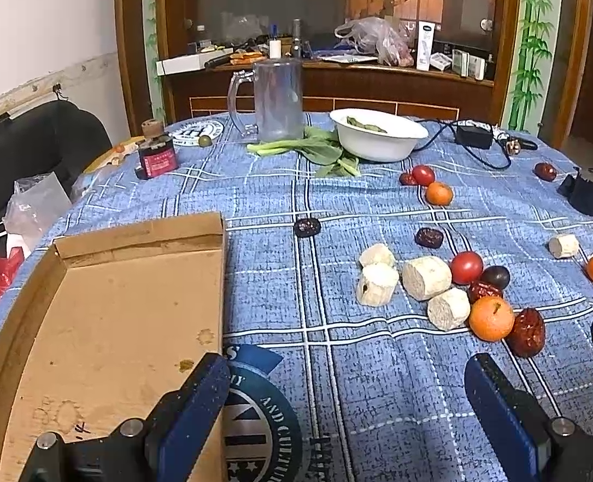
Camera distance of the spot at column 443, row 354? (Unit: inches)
8.4 inches from the camera.
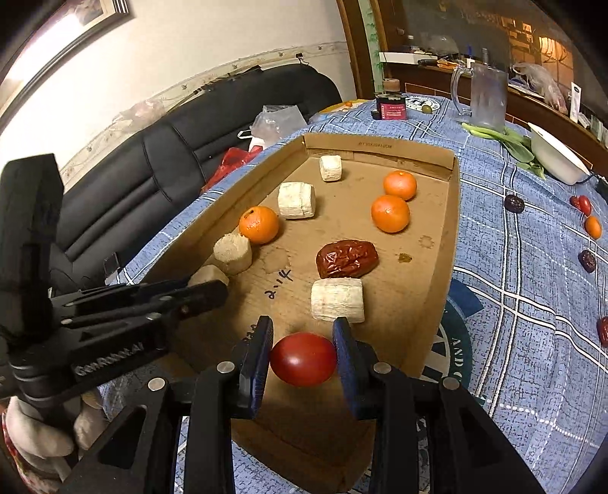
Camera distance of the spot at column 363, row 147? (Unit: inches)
10.0 inches from the camera.
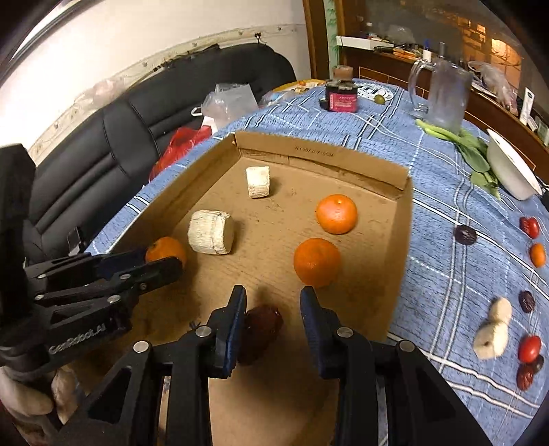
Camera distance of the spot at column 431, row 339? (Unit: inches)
4.3 inches from the camera.
